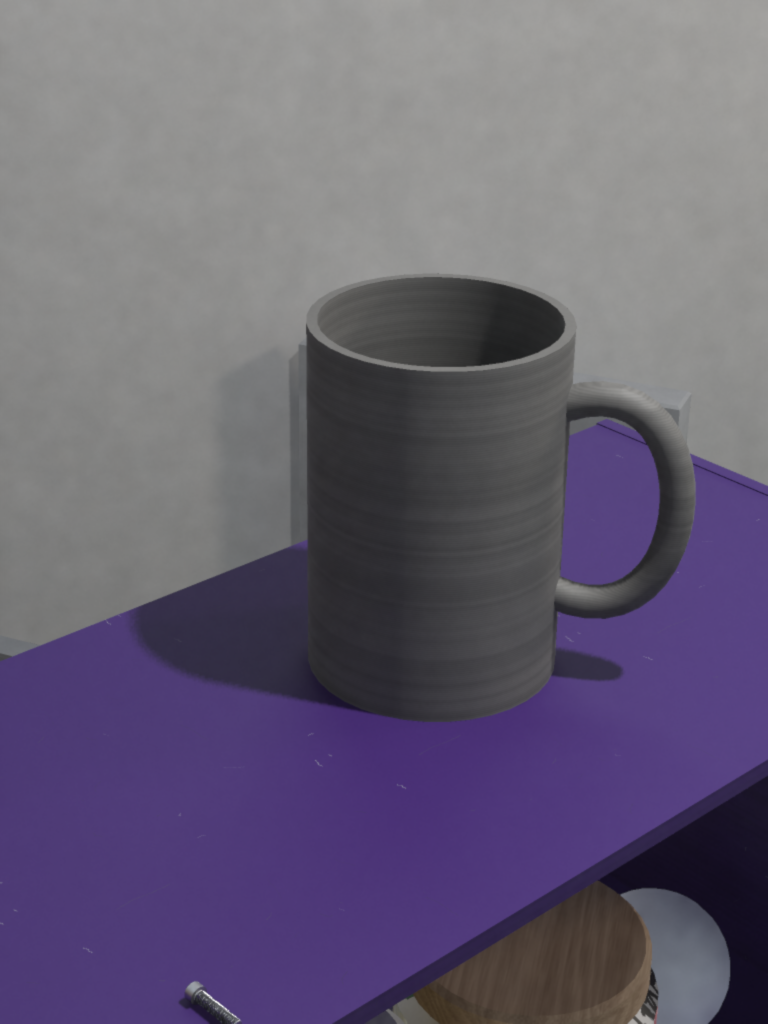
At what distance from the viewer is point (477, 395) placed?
0.485 meters

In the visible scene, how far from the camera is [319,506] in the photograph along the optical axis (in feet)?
1.711

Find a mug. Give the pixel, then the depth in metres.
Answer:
(457, 493), 0.497 metres

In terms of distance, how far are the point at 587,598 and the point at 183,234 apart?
2.110m

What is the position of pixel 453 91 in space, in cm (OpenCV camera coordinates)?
(9.5, -57.5, 255.2)

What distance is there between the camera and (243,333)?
266.1 cm

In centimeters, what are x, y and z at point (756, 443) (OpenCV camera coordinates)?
(57.6, -10.6, 288.3)

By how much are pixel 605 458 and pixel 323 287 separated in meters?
1.991

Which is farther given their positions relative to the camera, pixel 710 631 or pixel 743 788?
pixel 710 631

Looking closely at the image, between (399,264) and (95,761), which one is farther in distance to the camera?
(399,264)

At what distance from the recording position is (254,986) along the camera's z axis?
0.431 meters

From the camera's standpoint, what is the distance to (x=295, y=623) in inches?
22.76

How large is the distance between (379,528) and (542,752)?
78mm

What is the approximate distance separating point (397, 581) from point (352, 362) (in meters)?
0.063

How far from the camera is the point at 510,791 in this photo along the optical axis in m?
0.501

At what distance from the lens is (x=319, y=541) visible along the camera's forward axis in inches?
20.73

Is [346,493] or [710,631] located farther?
[710,631]

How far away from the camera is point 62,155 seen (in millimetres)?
2502
